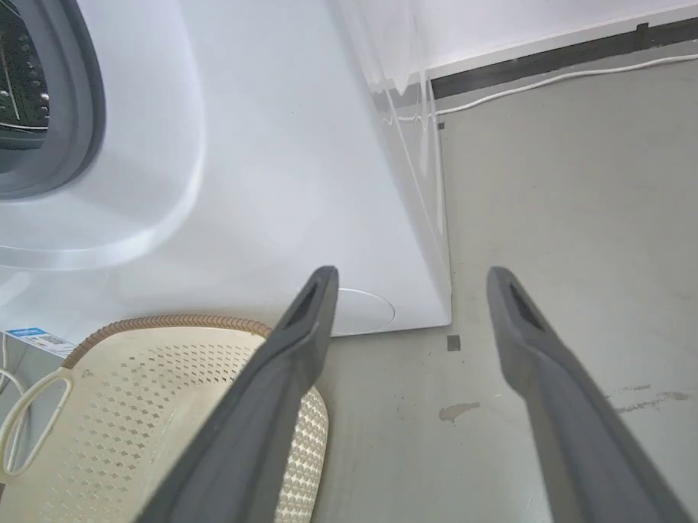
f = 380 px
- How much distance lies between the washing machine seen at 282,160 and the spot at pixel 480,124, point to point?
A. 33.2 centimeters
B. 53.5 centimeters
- B. 53.5 centimeters
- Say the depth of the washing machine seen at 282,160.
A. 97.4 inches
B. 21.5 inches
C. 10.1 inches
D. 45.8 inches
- C. 10.1 inches
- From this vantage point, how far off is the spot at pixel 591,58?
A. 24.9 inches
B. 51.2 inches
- A. 24.9 inches
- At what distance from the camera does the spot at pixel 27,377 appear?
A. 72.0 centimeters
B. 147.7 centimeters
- A. 72.0 centimeters
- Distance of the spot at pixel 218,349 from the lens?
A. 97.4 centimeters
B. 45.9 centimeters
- B. 45.9 centimeters
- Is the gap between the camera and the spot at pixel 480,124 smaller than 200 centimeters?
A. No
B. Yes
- B. Yes
